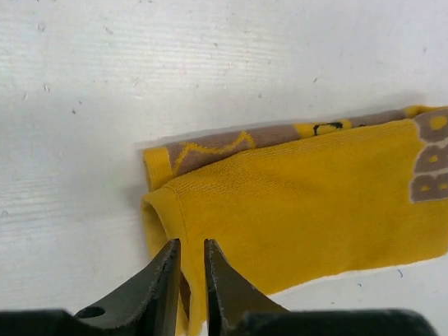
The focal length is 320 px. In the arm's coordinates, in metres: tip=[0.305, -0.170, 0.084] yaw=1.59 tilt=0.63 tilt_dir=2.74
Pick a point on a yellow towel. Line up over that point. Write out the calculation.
Yellow towel: at (302, 202)
Spot straight below the gripper: (177, 218)
Gap right in the image ≈ 0.090 m
Gap up in the image ≈ -0.003 m
Image right, in the arm's axes = (cos(yaw), sin(yaw)) = (cos(1.59), sin(1.59)) = (-0.019, 1.000)
Image up, in the arm's axes = (-sin(yaw), cos(yaw)) = (-1.000, -0.019)
Move = gap right × image right + gap up × image up = 0.090 × (-0.019, 1.000) + (-0.003) × (-1.000, -0.019) = (0.001, 0.090) m
Target = tip + move = (0.305, -0.170) + (0.001, 0.090) = (0.306, -0.080) m
Distance to move = √(0.001² + 0.090²) = 0.090 m
Lined up before the move (within 0.02 m)? 0.090 ≥ 0.02, so no
